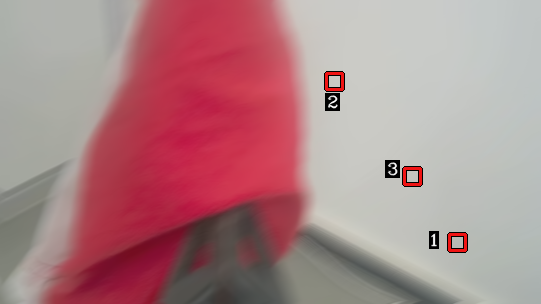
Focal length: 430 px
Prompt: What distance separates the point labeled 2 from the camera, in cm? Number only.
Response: 69.4

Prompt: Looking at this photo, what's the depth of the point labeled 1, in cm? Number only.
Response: 68.7

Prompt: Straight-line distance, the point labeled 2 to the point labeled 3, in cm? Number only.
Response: 18.9

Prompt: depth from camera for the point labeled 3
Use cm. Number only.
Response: 68.5

